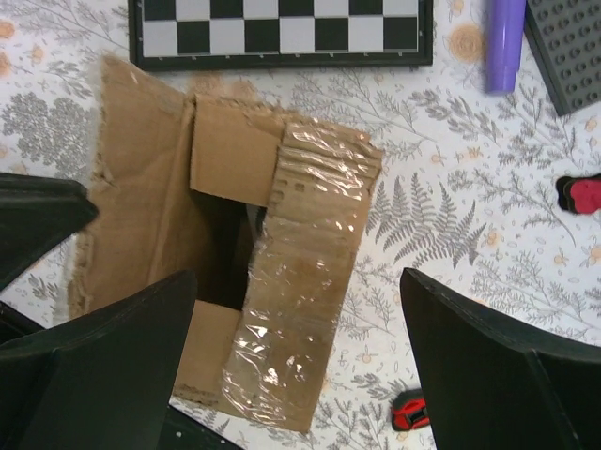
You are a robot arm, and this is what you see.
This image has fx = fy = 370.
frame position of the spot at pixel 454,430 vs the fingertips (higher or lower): lower
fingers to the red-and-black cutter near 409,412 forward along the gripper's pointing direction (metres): 0.023
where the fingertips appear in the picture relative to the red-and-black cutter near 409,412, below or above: above
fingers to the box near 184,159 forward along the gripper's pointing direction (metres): 0.074
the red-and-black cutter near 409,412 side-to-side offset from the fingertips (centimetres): 12.1 right
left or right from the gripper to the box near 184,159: left
